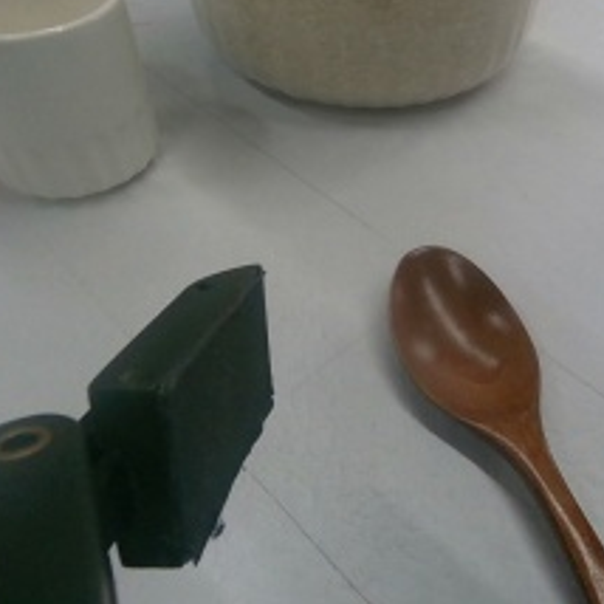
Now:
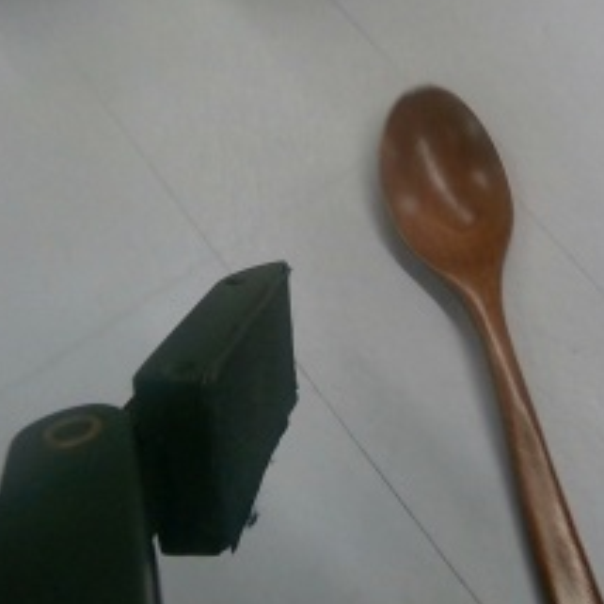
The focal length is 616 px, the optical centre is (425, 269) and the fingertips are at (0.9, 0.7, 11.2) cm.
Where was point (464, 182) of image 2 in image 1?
[480, 326]
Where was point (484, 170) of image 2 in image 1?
[499, 313]
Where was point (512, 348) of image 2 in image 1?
[572, 500]
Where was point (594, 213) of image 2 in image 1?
out of view
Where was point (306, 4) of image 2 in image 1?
[298, 199]
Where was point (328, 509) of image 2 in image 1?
out of view
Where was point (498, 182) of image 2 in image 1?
[515, 324]
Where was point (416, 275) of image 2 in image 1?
[446, 435]
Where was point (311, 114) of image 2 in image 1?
[313, 290]
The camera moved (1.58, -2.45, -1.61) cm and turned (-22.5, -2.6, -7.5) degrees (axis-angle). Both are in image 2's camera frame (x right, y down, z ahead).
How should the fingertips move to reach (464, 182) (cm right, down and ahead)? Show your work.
Match in image 1: (480, 326)
Lens distortion: small
Without the rotation = (480, 326) rotated by (22.5, 2.6, 7.5) degrees = (520, 88)
Parallax in y = 88 − 182 = -94 px
Pixels from centre = 88 − 269 = -181 px
Depth = (focal length × move down − pixels from centre × move ahead) ÷ parallax = (616 × (-2.45) − (-181) × (-1.61)) ÷ (-94) = (-1509.2 − 291.41) ÷ (-94) = -1800.61 ÷ (-94) = 19.2 cm
Right of the camera = (x − centre x) × depth ÷ focal length = (464 − 425) × 19.2 ÷ 616 = 1.2 cm
Down from the camera = (y − centre y) × depth ÷ focal length = (182 − 269) × 19.2 ÷ 616 = -2.7 cm
From the fingertips = (right, down, depth) − fingertips = (1.2, -2.7, 19.2) − (0.9, 0.7, 11.2) = (0.3, -3.4, 8.0) cm
If I closed now, would that point be between the fingertips? no
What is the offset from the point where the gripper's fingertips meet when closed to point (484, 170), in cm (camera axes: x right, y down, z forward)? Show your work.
Match in image 1: (499, 313)
Lens distortion: small
Without the rotation = (499, 313) rotated by (22.5, 2.6, 7.5) degrees = (542, 76)
Parallax in y = 76 − 170 = -94 px
Pixels from centre = 76 − 269 = -193 px
Depth = (focal length × move down − pixels from centre × move ahead) ÷ parallax = (616 × (-2.45) − (-193) × (-1.61)) ÷ (-94) = (-1509.2 − 310.73) ÷ (-94) = -1819.93 ÷ (-94) = 19.4 cm
Right of the camera = (x − centre x) × depth ÷ focal length = (484 − 425) × 19.4 ÷ 616 = 1.9 cm
Down from the camera = (y − centre y) × depth ÷ focal length = (170 − 269) × 19.4 ÷ 616 = -3.1 cm
From the fingertips = (right, down, depth) − fingertips = (1.9, -3.1, 19.4) − (0.9, 0.7, 11.2) = (1.0, -3.8, 8.2) cm
If I closed now, would that point be between the fingertips? no
